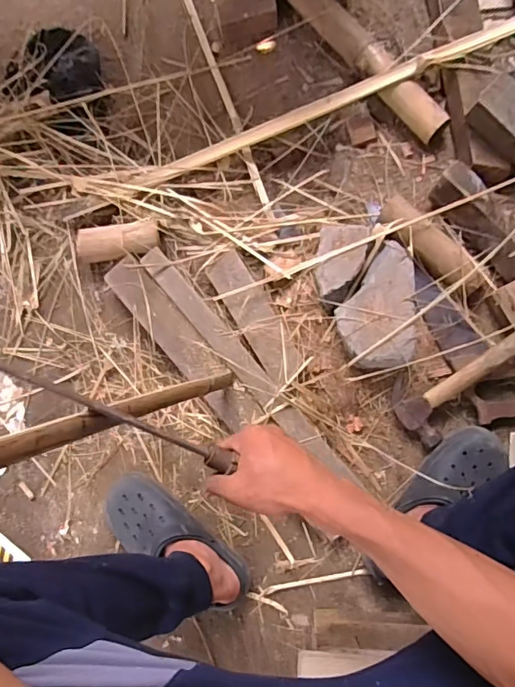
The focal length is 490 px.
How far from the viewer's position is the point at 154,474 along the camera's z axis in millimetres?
808

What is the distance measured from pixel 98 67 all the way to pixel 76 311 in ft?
1.299

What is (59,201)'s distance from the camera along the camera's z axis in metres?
0.892

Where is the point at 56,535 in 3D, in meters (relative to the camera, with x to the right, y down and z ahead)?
(-0.363, 0.346, 0.809)

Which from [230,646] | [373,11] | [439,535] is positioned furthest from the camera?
[373,11]

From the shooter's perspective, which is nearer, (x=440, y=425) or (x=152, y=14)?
(x=440, y=425)

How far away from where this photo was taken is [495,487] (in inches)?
20.83

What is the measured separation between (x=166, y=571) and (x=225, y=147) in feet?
2.245

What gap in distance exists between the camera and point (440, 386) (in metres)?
0.763

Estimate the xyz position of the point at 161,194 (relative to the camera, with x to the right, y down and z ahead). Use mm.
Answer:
(-164, -234, 872)

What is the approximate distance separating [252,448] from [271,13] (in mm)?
785

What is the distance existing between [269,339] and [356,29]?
1.615 ft

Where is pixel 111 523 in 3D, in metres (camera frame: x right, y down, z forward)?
(-0.239, 0.296, 0.747)

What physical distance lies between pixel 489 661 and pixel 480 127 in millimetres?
742

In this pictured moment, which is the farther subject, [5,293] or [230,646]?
[5,293]

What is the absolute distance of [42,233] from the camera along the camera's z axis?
0.886 m

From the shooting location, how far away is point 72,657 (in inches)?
13.58

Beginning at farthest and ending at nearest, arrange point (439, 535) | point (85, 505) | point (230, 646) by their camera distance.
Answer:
point (85, 505)
point (230, 646)
point (439, 535)

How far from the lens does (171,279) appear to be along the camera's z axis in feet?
2.661

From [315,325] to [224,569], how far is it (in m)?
0.414

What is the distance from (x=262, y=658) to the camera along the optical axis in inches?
28.16

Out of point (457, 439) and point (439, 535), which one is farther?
point (457, 439)

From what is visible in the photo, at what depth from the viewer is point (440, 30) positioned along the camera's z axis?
2.960 ft
